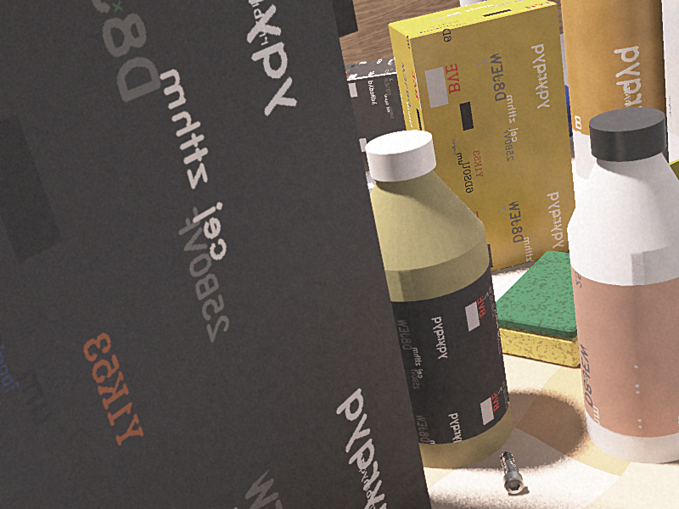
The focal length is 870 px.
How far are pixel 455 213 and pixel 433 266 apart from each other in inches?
1.10

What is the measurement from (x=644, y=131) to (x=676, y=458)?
0.154 m

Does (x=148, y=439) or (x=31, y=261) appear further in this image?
(x=148, y=439)

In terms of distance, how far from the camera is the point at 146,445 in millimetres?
258

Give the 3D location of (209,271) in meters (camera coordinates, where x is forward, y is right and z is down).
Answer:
(0.270, -0.040, 0.005)

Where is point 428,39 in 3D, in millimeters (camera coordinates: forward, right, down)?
(532, 54, -131)

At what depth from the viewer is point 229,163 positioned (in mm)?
272

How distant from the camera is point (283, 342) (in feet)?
0.989

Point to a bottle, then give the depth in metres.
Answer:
(629,288), 0.363 metres

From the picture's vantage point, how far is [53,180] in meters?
0.224

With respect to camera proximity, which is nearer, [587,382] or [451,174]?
[587,382]

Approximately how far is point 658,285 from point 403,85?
0.273m

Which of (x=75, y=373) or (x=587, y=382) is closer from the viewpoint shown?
(x=75, y=373)

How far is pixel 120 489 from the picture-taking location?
0.252 meters

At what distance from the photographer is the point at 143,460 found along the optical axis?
0.845 feet

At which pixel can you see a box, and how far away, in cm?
[494, 118], 55.9 cm

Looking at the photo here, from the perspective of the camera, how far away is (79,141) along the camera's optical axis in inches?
9.00

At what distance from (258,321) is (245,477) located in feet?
0.174

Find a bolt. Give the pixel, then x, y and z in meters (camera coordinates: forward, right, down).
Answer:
(511, 474), at (0.397, 0.078, 0.100)

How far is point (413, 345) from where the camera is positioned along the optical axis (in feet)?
1.302
